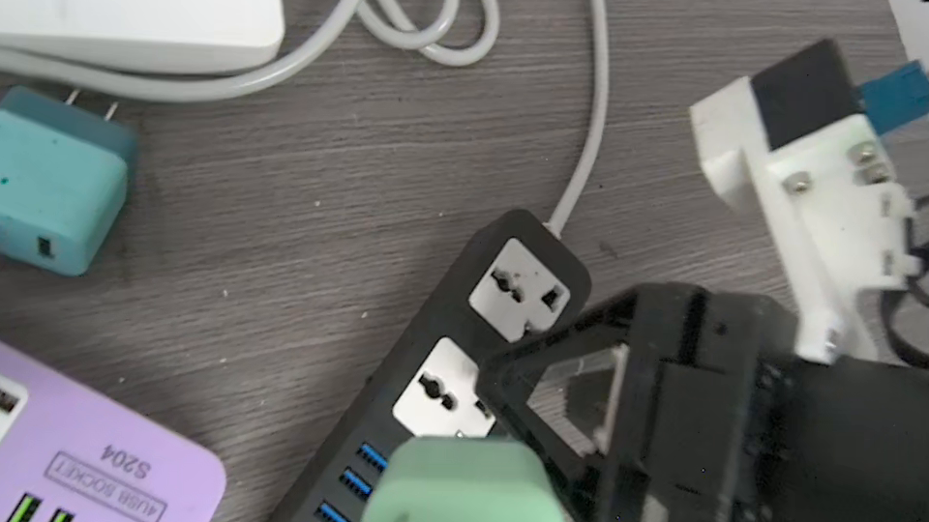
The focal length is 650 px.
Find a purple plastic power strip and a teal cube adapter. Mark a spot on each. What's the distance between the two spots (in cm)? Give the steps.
Purple plastic power strip: at (73, 439), depth ≈ 18.7 cm
Teal cube adapter: at (40, 177), depth ≈ 19.6 cm
Offset across the image ≈ 7.4 cm
Depth offset = 19.6 − 18.7 = 0.9 cm
Straight-line distance = √(offset across the image² + depth offset²) = √(7.4² + 0.9²) = 7.5 cm
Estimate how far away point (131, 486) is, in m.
0.19
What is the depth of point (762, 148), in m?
0.19
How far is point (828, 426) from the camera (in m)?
0.15
